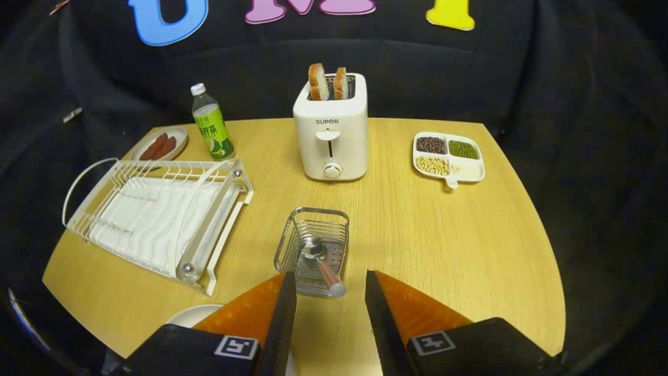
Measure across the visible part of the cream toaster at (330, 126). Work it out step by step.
Physical span ≈ 11.2 cm
Edge pixels: (296, 127), (367, 126)
Span in the image = √((367 - 296)² + (127 - 126)²) = 71 px
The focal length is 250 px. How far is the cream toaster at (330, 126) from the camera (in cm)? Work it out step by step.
Depth = focal length × physical span / span in the image = 250 × 11.2 / 71 = 39.4 cm
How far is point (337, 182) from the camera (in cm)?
45.6
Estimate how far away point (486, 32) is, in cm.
49.4
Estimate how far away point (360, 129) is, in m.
0.383
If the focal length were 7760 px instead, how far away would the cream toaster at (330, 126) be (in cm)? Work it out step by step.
Depth = focal length × physical span / span in the image = 7760 × 11.2 / 71 = 1224.1 cm
